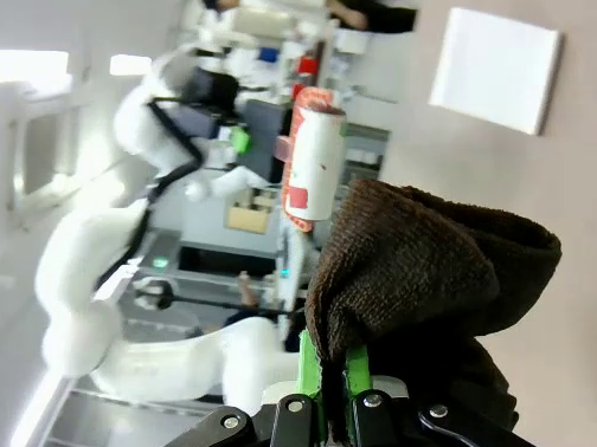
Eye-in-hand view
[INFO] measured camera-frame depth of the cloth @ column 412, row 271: 0.12 meters
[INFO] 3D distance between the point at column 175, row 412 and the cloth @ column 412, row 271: 4.00 meters
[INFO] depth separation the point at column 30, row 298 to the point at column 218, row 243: 3.08 meters
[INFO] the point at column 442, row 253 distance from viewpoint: 0.12 meters
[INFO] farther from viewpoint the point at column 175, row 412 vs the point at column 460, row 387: The point at column 175, row 412
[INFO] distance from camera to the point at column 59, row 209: 3.04 meters
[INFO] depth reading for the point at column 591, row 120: 0.29 meters
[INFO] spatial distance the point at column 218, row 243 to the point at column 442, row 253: 5.70 meters
